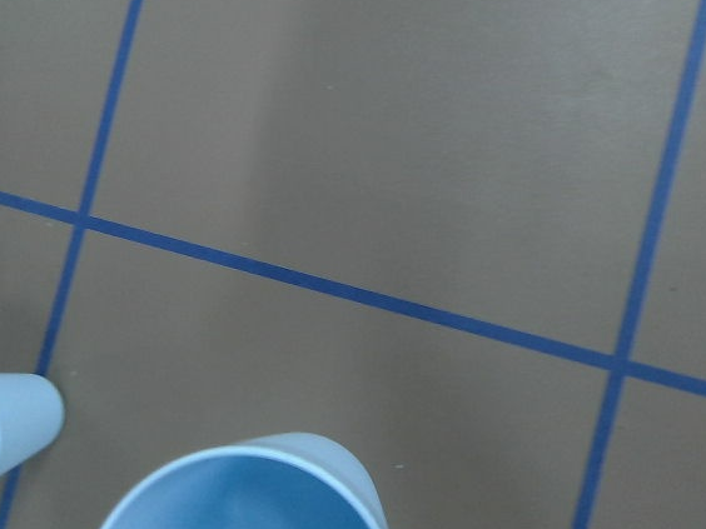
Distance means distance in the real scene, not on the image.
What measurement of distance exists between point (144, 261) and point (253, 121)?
0.423 ft

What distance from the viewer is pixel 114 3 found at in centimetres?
43.2

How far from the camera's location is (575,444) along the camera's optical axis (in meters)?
0.38

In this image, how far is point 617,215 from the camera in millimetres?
380

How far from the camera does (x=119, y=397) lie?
0.41 meters

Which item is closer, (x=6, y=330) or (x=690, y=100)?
(x=690, y=100)

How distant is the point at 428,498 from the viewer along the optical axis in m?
0.38

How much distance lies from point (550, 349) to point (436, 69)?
20.5cm

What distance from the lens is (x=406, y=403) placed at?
0.39 metres

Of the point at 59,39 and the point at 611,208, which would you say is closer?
the point at 611,208

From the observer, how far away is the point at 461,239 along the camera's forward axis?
15.39 inches

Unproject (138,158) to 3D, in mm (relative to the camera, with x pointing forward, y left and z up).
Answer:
(422, 159, 79)

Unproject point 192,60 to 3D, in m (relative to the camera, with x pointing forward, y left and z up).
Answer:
(0.422, 0.119, 0.150)

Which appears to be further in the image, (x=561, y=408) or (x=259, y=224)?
(x=259, y=224)

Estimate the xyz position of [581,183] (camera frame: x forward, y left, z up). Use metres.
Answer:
(0.384, -0.151, 0.054)

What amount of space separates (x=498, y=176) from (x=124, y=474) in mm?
336

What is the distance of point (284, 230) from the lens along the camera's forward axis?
0.41 m

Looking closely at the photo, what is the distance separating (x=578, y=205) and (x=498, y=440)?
0.16 meters

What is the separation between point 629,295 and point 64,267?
1.299 feet

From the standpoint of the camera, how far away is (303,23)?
413 mm

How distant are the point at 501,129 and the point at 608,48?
0.290 ft
